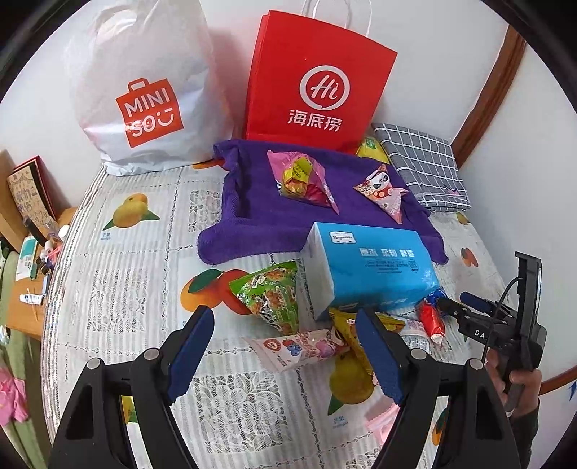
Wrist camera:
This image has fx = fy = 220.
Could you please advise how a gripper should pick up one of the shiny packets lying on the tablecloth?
Pinch it gently by an edge so that the contents aren't crushed.
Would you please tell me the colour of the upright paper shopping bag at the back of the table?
The paper shopping bag is red.
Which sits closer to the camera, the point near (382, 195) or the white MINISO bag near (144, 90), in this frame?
The white MINISO bag.
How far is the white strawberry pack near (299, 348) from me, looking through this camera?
15.8 centimetres.
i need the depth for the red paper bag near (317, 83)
27.4 centimetres.
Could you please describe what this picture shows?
A gripper reaches over a table with a fruit-patterned cloth, holding colourful packets, a box, a cloth-covered area and two shopping bags.
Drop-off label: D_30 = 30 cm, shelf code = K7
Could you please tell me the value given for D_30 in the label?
30 cm
